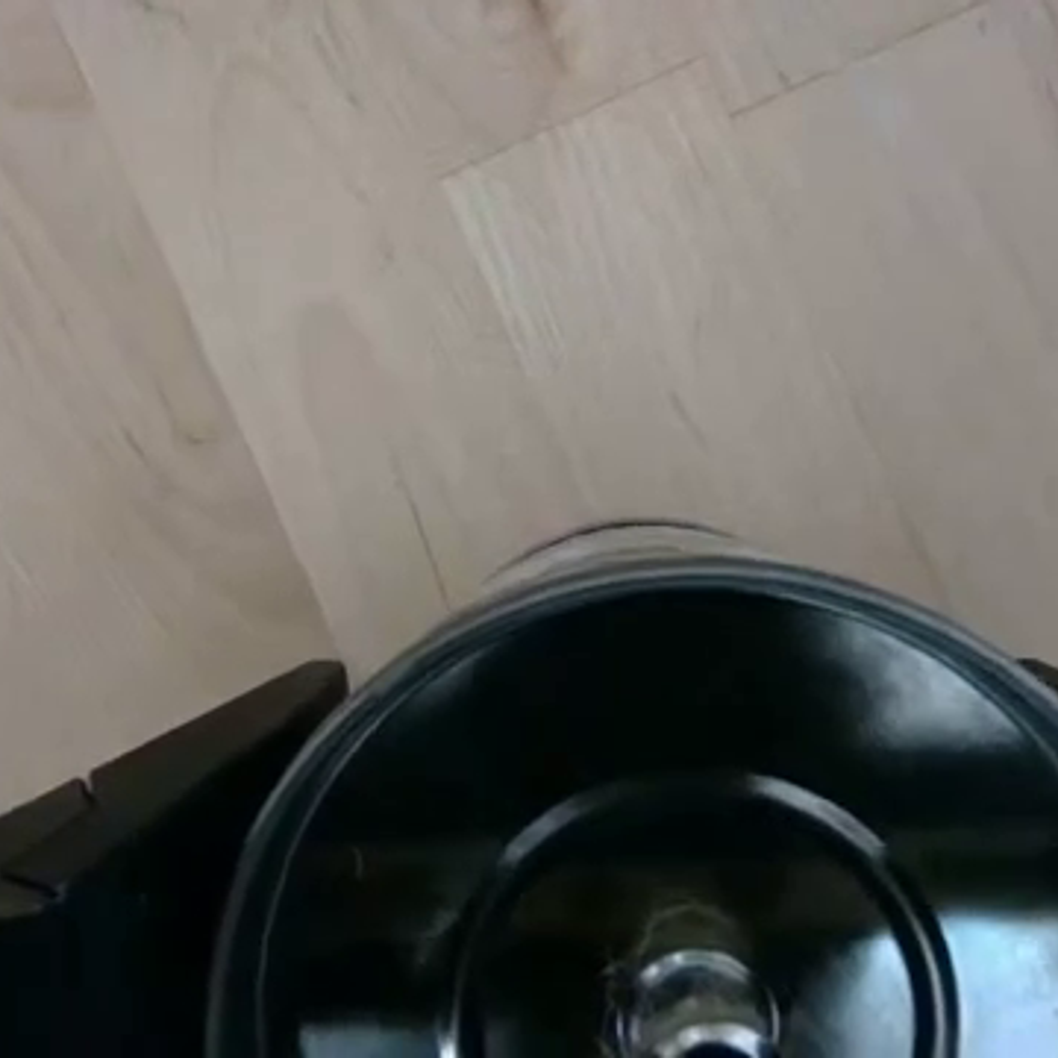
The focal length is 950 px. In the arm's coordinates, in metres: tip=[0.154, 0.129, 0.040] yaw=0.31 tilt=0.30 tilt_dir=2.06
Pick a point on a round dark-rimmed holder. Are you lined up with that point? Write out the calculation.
Round dark-rimmed holder: at (703, 794)
Where the gripper would land: (665, 692)
Gap right in the picture ≈ 0.002 m
Gap up in the picture ≈ 0.000 m
Picture right, in the arm's axes = (cos(yaw), sin(yaw)) = (cos(0.31), sin(0.31)) = (0.952, 0.305)
Picture up, in the arm's axes = (-sin(yaw), cos(yaw)) = (-0.305, 0.952)
Move = gap right × picture right + gap up × picture up = 0.002 × (0.952, 0.305) + 0.000 × (-0.305, 0.952) = (0.002, 0.001) m
Goal = tip + move = (0.154, 0.129) + (0.002, 0.001) = (0.156, 0.130) m
Length of the move = √(0.002² + 0.001²) = 0.002 m
Lined up (within 0.02 m)? 0.002 < 0.02, so yes
